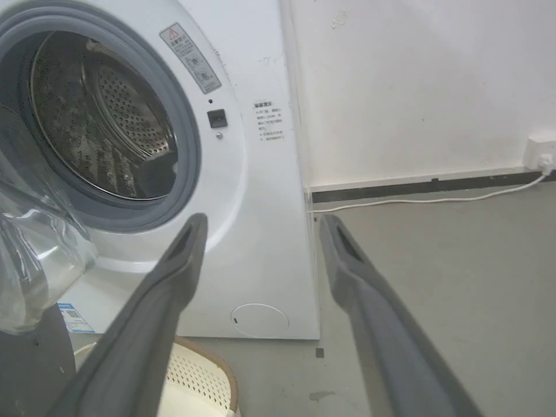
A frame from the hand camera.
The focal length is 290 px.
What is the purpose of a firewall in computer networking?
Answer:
A firewall monitors network traffic and blocks connections that its security rules do not permit.
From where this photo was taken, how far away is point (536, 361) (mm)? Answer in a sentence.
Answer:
It's roughly 509 mm from the lens.
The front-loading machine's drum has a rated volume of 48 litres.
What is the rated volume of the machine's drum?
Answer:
48 litres
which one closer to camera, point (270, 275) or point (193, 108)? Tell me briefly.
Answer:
Point (193, 108).
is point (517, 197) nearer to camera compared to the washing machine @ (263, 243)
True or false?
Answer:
false
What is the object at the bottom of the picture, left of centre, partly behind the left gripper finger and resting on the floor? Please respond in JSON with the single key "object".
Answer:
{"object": "basket"}
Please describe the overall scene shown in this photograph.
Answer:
A white front-loading appliance with its round door open stands on a grey floor beside a pale wall, with its metal drum visible. A white cable runs along the base of the wall to an outlet on the right, and a light-coloured perforated basket sits on the floor in front. Two dark gripper fingers extend into the view from the bottom.
